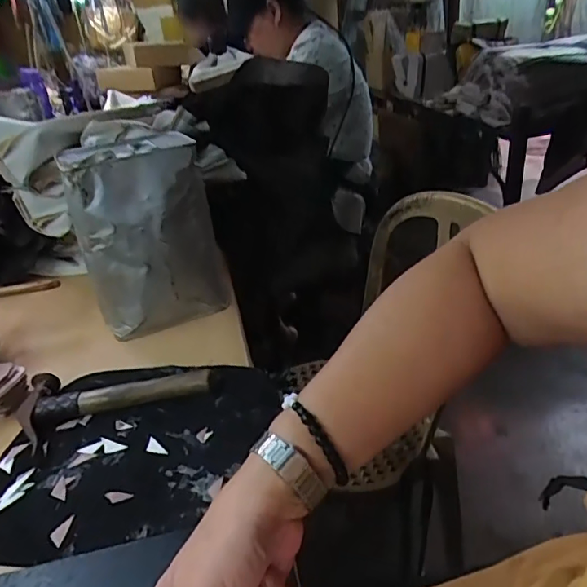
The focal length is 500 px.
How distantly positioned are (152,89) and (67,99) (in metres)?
0.269

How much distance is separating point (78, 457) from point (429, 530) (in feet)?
3.374

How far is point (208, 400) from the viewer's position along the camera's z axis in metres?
0.513

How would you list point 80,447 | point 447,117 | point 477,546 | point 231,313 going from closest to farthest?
point 80,447 → point 231,313 → point 477,546 → point 447,117

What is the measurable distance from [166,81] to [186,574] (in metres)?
1.539

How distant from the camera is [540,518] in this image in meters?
1.242

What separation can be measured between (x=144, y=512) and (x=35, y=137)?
0.578m

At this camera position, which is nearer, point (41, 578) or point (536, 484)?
point (41, 578)

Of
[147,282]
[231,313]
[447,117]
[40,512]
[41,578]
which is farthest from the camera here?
[447,117]

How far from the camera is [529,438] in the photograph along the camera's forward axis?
139.9 cm

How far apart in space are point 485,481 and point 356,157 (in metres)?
0.893

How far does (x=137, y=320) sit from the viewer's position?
2.057 ft

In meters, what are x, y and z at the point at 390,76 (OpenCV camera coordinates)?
(0.515, -1.149, 2.643)

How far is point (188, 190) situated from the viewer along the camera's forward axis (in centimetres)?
59.6

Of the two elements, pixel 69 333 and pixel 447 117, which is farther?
pixel 447 117

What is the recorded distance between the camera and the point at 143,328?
63.9cm

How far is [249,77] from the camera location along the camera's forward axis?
70.8 cm

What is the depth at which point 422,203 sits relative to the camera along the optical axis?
96.8 centimetres

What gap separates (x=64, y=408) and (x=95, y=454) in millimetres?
66

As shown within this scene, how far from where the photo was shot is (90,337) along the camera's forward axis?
2.100 ft

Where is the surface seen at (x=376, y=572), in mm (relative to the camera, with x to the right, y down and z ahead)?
(192, 649, 1161)

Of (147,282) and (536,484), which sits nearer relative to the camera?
(147,282)

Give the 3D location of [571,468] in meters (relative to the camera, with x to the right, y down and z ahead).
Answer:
(0.784, 0.492, 1.407)
